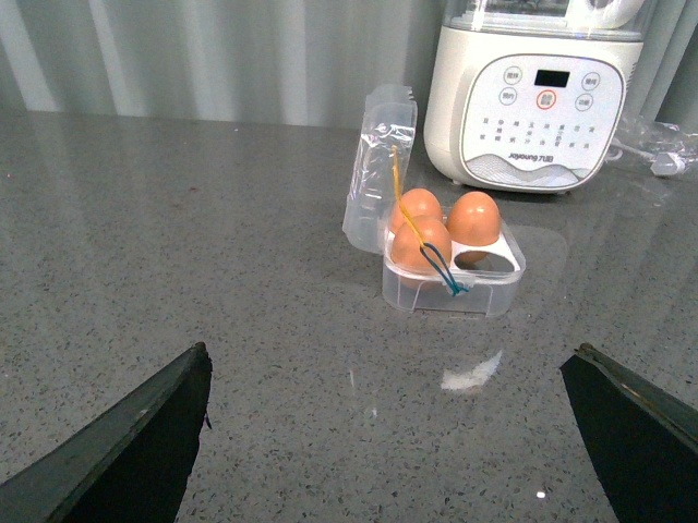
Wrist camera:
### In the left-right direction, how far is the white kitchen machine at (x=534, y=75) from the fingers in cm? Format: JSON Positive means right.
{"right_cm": 17.2}

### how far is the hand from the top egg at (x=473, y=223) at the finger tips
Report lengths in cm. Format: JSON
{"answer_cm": 25.2}

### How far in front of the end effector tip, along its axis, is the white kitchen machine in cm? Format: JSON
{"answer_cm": 37.7}

